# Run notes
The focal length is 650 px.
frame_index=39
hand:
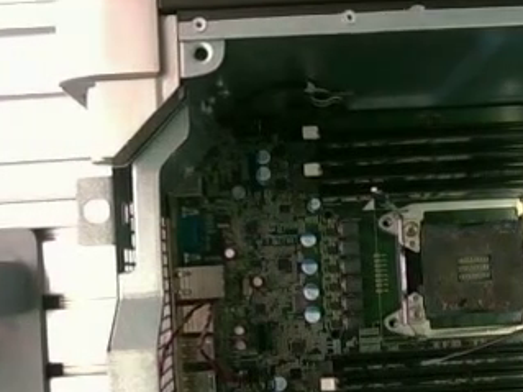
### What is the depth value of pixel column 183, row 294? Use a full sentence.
The distance from the camera to pixel column 183, row 294 is 13.0 in.

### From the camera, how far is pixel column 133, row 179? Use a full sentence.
Along the camera's viewing axis, pixel column 133, row 179 is 9.1 in out.

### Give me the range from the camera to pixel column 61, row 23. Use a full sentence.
The picture puts pixel column 61, row 23 at a depth of 8.8 in.

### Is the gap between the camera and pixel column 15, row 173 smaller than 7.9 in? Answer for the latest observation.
No.

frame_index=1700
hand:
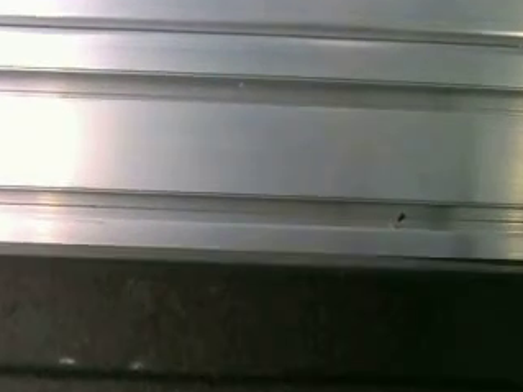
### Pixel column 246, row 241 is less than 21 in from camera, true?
Yes.

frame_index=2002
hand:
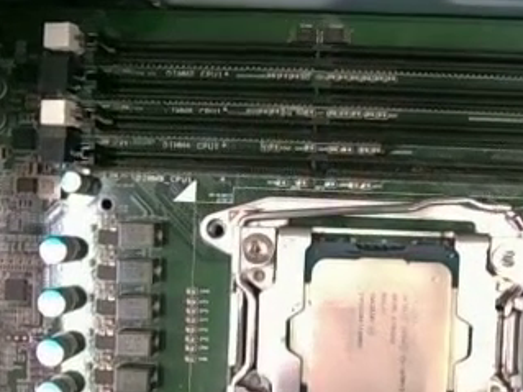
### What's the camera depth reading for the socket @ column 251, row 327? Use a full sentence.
The distance between the lens and the socket @ column 251, row 327 is 7.2 in.

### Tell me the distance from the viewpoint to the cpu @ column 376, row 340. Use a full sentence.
The range from the camera to the cpu @ column 376, row 340 is 7.0 in.

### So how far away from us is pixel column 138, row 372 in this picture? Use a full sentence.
Looking through the camera, pixel column 138, row 372 is about 7.2 in away.

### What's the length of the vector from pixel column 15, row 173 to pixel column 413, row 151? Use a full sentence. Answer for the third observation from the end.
Measured point to point, pixel column 15, row 173 and pixel column 413, row 151 are 9.1 in apart.

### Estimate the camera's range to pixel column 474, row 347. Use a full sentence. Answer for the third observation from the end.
Pixel column 474, row 347 is at a depth of 13.7 in.

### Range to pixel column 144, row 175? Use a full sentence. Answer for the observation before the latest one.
Pixel column 144, row 175 lies at roughly 8.5 in from the camera.

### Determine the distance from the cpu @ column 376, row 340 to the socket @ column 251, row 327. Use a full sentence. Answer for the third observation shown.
The straight-line distance between the cpu @ column 376, row 340 and the socket @ column 251, row 327 is 1.4 in.

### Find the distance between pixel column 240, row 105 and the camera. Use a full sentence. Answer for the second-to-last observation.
The distance from the camera to pixel column 240, row 105 is 8.7 in.

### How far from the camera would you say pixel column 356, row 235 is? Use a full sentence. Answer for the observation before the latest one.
The camera depth at pixel column 356, row 235 is 8.6 in.

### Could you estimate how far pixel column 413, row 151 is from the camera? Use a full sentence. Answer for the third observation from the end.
The distance between the lens and pixel column 413, row 151 is 14.3 in.

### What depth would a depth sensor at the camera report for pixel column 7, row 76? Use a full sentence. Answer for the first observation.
The camera is separated from pixel column 7, row 76 by 15.6 in.

